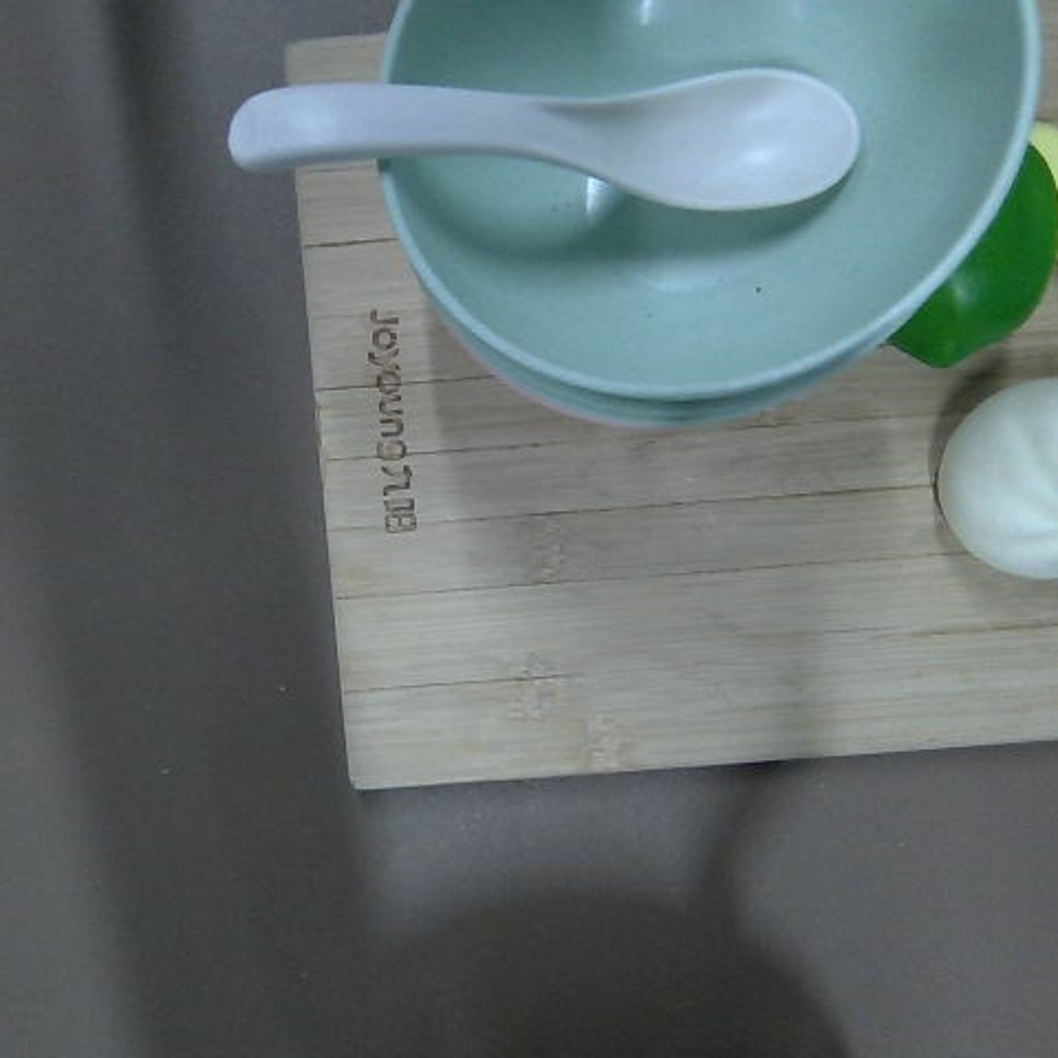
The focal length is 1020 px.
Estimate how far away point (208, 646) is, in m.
0.348
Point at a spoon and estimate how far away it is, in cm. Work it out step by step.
Position in the image: (741, 137)
Endpoints: (234, 157), (858, 135)
Size in pixels = sqrt((858 - 234)**2 + (157 - 135)**2) = 624 px
Physical size ~ 14.7 cm
Distance = focal length * physical size / size in pixels = 1020 * 14.7 / 624 = 24.0 cm
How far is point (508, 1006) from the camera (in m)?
0.355
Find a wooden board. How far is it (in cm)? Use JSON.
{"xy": [598, 596], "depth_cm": 32.7}
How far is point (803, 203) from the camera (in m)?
0.251
